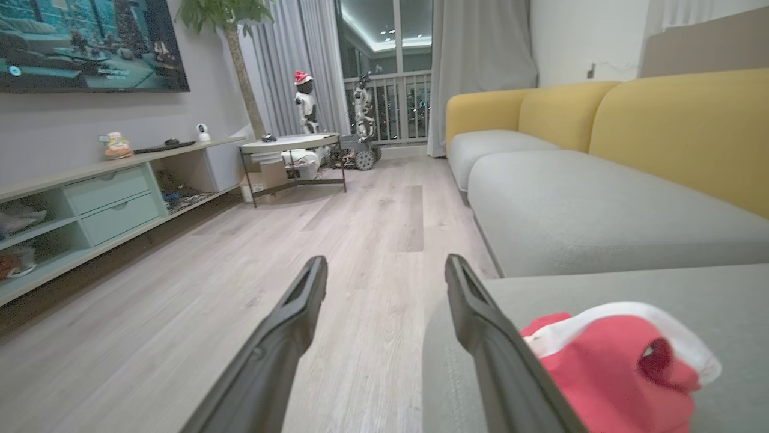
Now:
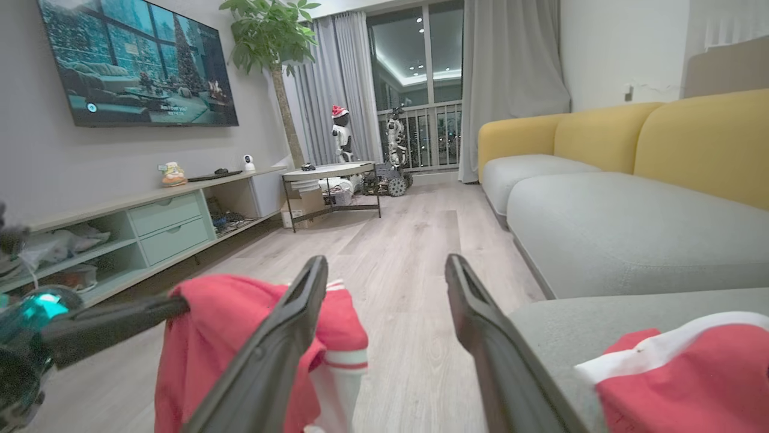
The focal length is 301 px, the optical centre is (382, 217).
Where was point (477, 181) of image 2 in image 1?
[444, 156]
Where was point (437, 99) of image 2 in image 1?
[406, 68]
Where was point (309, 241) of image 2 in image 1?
[270, 217]
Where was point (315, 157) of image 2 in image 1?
[279, 127]
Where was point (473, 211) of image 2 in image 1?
[439, 186]
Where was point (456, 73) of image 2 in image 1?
[427, 41]
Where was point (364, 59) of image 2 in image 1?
[329, 21]
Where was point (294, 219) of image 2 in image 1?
[255, 193]
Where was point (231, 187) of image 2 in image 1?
[184, 159]
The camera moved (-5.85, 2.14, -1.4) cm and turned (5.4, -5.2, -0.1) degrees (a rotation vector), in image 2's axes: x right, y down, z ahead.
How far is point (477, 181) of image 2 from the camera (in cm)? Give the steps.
Same point in image 1: (444, 156)
Lens distortion: small
Without the rotation = (444, 156) rotated by (-5.4, 5.2, 0.1) degrees = (472, 184)
Shift in x = 472 - 477 = -5 px, too small to triangulate
Estimated depth ≈ 349.7 cm
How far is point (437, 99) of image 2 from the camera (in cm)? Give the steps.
Same point in image 1: (406, 68)
Lens distortion: small
Without the rotation = (406, 68) rotated by (-5.4, 5.2, 0.1) degrees = (432, 100)
Shift in x = 432 - 437 = -5 px, too small to triangulate
Estimated depth ≈ 381.0 cm
